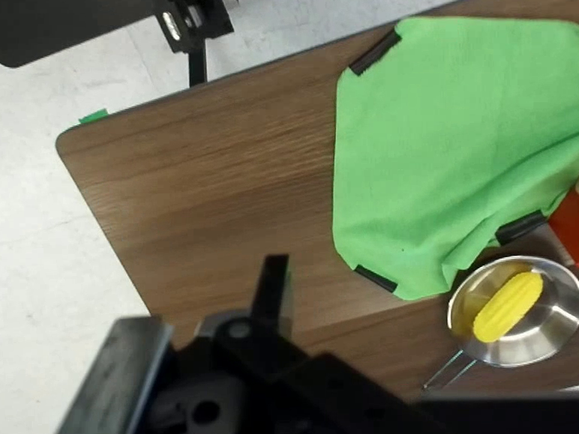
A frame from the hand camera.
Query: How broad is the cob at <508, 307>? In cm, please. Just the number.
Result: 3.6
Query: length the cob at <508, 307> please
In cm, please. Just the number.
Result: 9.6
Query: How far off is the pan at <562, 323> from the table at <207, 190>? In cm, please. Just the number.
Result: 39.3
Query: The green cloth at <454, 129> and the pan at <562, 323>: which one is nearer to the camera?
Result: green cloth
